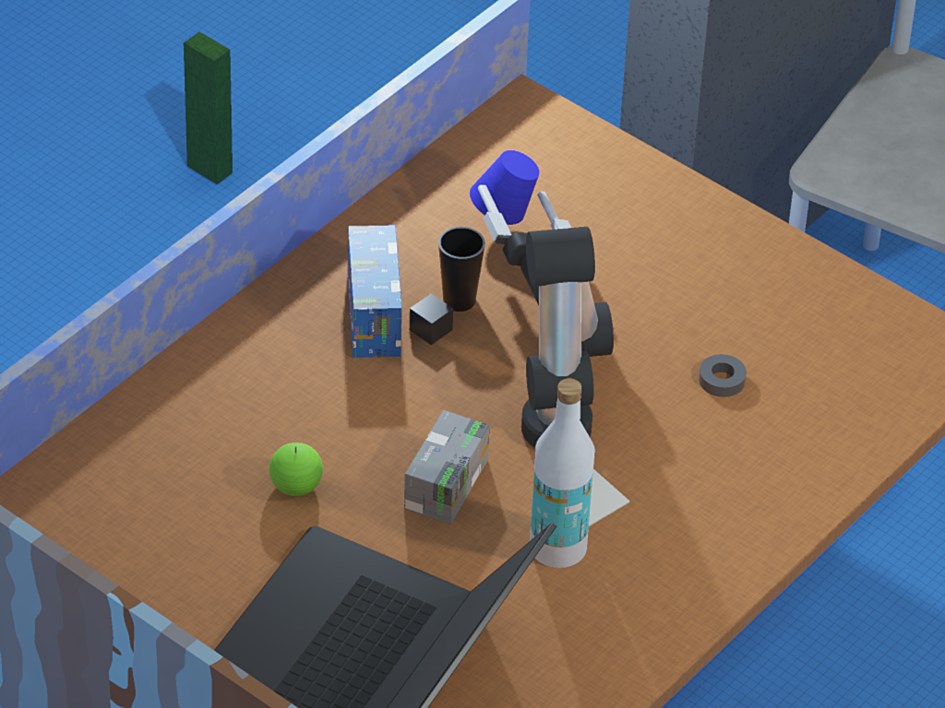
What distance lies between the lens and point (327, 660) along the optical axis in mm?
4666

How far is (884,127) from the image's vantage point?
6.09 metres

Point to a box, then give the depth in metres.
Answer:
(374,291), 5.028 metres

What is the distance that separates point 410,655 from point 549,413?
435 millimetres

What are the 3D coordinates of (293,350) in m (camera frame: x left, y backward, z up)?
(0.249, -5.076, 0.004)

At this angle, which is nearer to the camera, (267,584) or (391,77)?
(267,584)

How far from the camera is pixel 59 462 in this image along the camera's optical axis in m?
4.91

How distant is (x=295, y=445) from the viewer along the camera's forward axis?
4860mm

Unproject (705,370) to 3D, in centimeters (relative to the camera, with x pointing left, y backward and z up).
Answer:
(-32.1, -504.8, -2.2)

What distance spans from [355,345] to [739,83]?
125.0 centimetres

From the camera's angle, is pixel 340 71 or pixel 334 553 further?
pixel 340 71

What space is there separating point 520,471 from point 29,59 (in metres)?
2.23

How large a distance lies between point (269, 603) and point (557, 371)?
502 mm

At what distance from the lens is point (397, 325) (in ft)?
16.51

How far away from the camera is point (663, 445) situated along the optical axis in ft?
16.31

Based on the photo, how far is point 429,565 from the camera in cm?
480.3

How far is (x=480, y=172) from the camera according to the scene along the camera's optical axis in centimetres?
534.8

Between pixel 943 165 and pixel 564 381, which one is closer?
pixel 564 381
